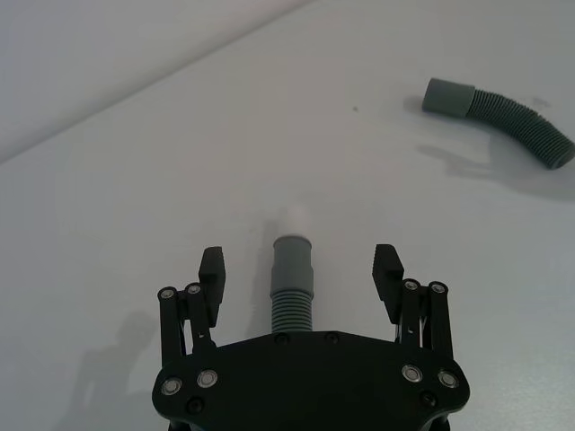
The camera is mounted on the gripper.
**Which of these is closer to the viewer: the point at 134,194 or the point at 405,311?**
Closer: the point at 405,311

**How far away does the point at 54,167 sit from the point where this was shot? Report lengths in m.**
That's 0.235 metres.

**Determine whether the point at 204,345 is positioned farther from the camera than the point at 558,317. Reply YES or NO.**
NO

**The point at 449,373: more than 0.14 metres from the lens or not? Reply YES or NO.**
NO

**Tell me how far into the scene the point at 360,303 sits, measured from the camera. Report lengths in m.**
Somewhere near 0.213 metres.

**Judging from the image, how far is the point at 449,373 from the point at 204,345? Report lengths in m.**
About 0.074 metres.

